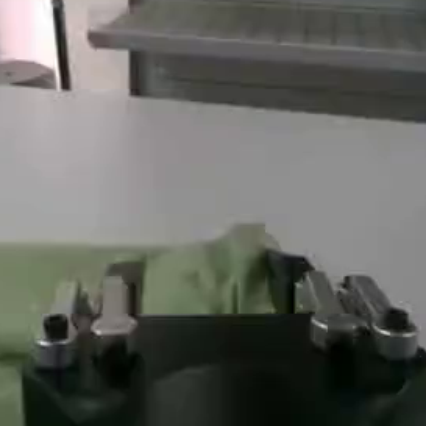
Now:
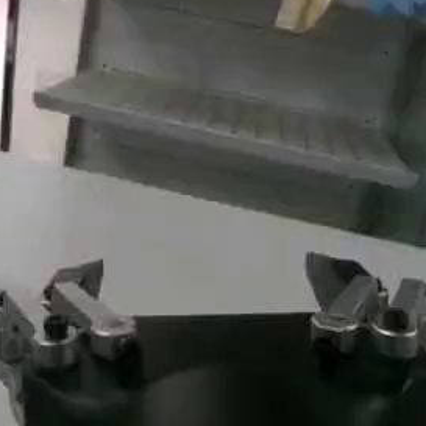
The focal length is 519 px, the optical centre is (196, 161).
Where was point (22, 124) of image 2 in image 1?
[83, 69]
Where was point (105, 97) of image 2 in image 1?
[162, 26]
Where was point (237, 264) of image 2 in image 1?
[340, 177]
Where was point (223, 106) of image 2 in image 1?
[291, 18]
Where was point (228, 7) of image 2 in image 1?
out of view
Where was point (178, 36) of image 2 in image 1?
out of view
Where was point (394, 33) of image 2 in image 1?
out of view
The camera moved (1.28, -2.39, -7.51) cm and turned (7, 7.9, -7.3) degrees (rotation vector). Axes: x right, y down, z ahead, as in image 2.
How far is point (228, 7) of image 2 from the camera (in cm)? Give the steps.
Match in image 1: out of view, so can't triangulate
Depth: about 143.7 cm
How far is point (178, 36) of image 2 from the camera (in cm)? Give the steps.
Match in image 1: out of view, so can't triangulate
Depth: about 148.6 cm
